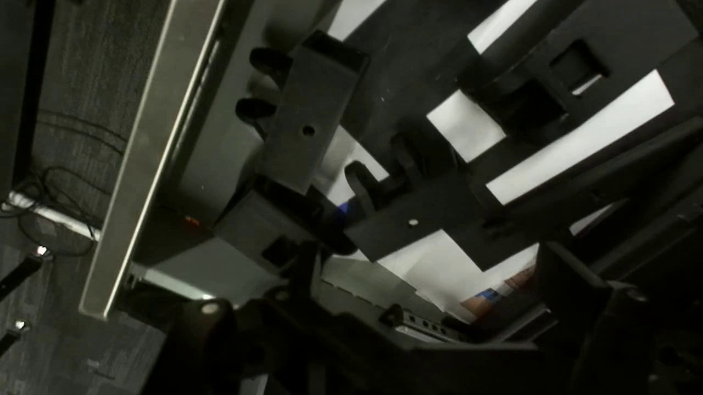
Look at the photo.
Less than 40 centimetres between the lens and the point at (319, 29)?
(A) No
(B) Yes
Answer: B
Less than 200 centimetres between the lens and the point at (46, 231)?
(A) Yes
(B) No
Answer: A
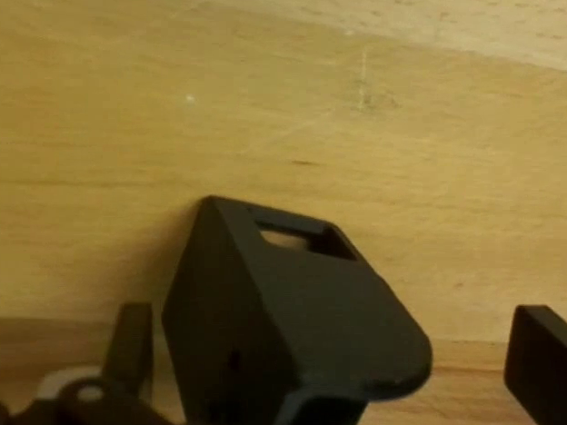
Less than 8 centimetres between the lens and the point at (204, 275)?
(A) No
(B) Yes
Answer: A
Less than 14 centimetres between the lens and the point at (177, 317)?
(A) No
(B) Yes
Answer: A
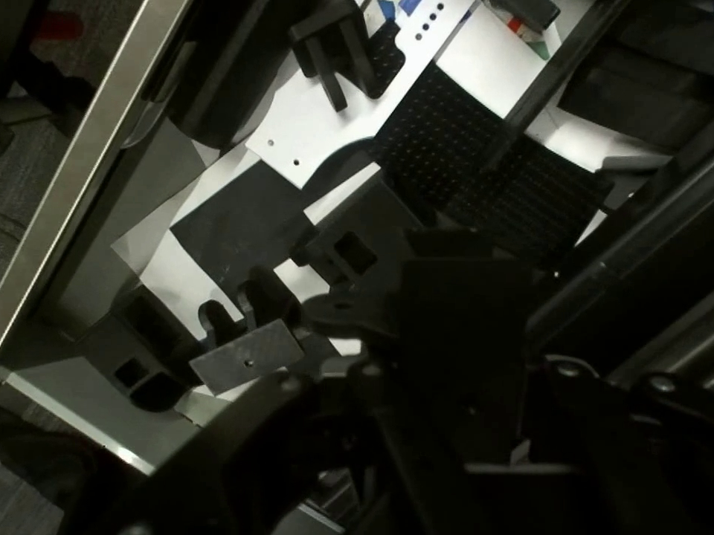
Less than 39 centimetres between the lens and the point at (456, 21)?
(A) No
(B) Yes
Answer: B
Less than 20 centimetres between the lens and the point at (66, 216)?
(A) No
(B) Yes
Answer: A
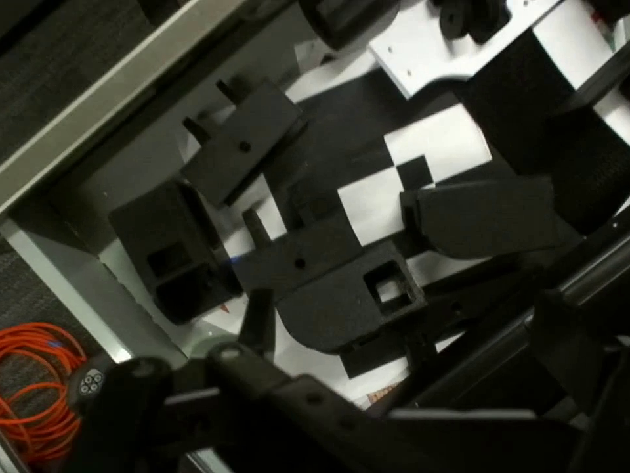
Less than 4.8 centimetres between the lens and the point at (155, 379)?
(A) No
(B) Yes
Answer: A
Less than 50 centimetres between the lens and the point at (256, 139)?
(A) Yes
(B) No
Answer: A
